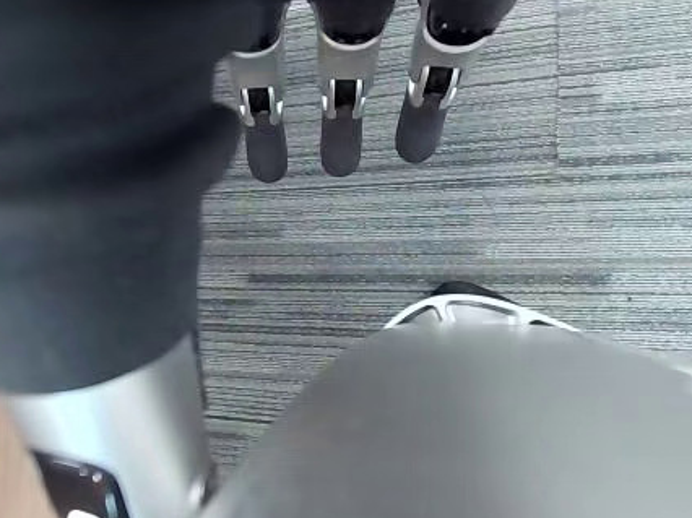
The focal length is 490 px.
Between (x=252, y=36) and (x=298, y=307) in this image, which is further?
(x=298, y=307)

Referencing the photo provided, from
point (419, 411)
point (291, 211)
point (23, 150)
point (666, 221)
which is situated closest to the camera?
point (23, 150)

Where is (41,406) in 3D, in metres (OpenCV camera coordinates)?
(-0.041, 0.020, 0.062)

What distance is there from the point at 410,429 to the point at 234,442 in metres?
0.614

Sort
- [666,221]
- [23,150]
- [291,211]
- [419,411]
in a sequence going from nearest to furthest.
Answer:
[23,150], [419,411], [666,221], [291,211]

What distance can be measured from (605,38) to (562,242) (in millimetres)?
241

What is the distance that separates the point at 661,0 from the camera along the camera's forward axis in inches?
24.35

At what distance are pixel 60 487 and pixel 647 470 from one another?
0.356 ft

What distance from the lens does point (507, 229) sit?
0.617m

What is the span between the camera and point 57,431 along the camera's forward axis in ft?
0.208

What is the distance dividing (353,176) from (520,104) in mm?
213

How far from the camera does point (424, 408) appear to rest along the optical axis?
10.5 cm

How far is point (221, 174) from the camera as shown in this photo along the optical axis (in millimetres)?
65

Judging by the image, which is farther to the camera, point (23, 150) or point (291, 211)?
point (291, 211)

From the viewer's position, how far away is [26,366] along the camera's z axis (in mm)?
59

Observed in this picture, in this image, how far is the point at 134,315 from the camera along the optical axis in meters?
0.062

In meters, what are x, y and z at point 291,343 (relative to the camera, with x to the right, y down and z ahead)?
(-0.074, 0.113, 0.652)

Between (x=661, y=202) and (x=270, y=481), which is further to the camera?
(x=661, y=202)

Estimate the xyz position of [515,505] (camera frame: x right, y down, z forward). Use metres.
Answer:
(0.030, 0.044, 0.091)

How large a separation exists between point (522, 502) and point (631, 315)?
1.844 ft

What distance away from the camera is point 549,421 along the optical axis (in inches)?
4.18

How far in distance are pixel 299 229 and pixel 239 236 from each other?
3.52 inches

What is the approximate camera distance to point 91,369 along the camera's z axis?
61 mm
